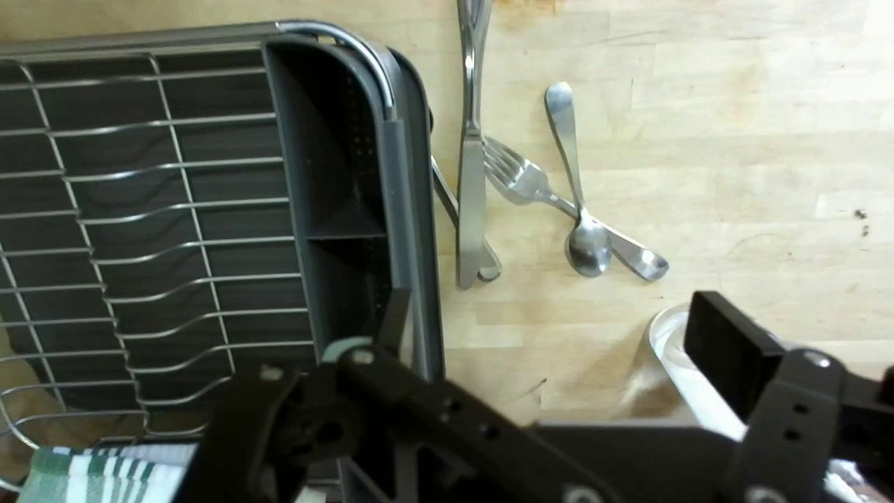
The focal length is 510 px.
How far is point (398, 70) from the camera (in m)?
0.323
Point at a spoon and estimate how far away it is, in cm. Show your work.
Location: (588, 245)
Edge pixels: (565, 82), (592, 277)
Size in the image = √((592 − 565)² + (277 − 82)²) = 197 px
Real size ≈ 16.4 cm
Depth = focal length × real size / size in the image = 510 × 16.4 / 197 = 42.5 cm
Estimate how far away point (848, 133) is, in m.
0.396
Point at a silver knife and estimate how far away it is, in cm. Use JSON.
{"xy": [476, 37], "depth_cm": 38.2}
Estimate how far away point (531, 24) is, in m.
0.378
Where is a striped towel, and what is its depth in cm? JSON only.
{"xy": [131, 474], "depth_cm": 38.2}
